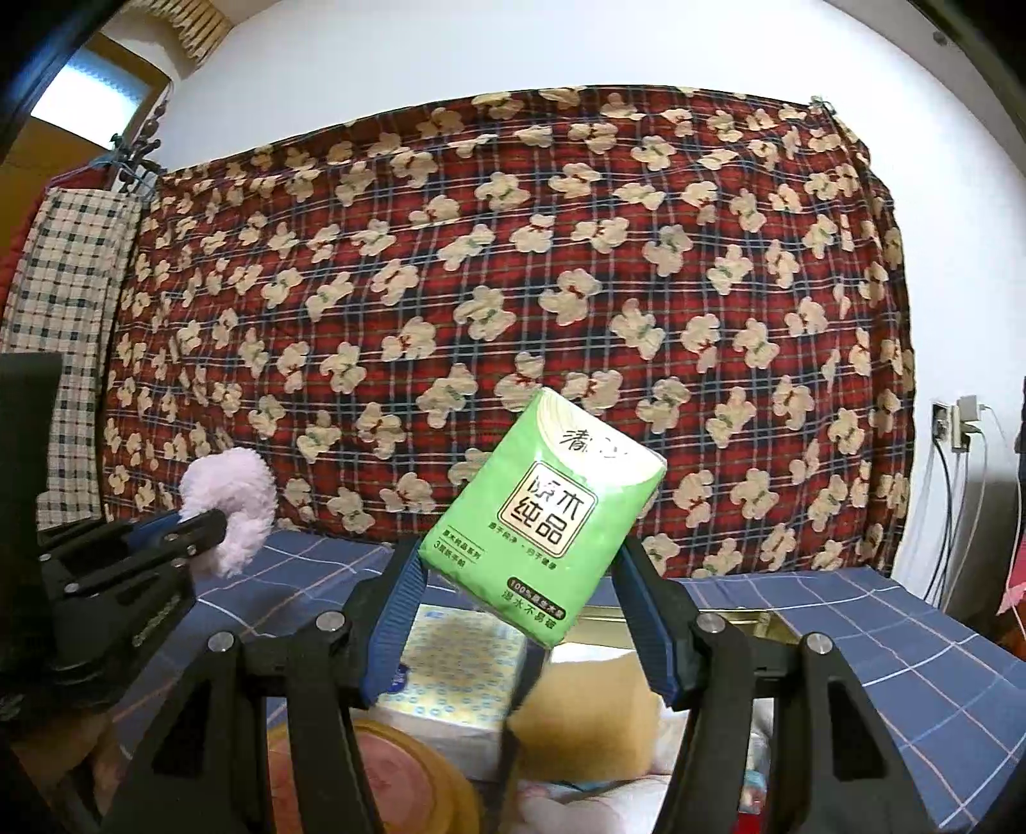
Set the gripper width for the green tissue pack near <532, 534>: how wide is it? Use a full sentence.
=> The green tissue pack near <532, 534> is approximately 4.6 centimeters in width.
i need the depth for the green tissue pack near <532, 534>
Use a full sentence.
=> The green tissue pack near <532, 534> is at a depth of 10.6 centimeters.
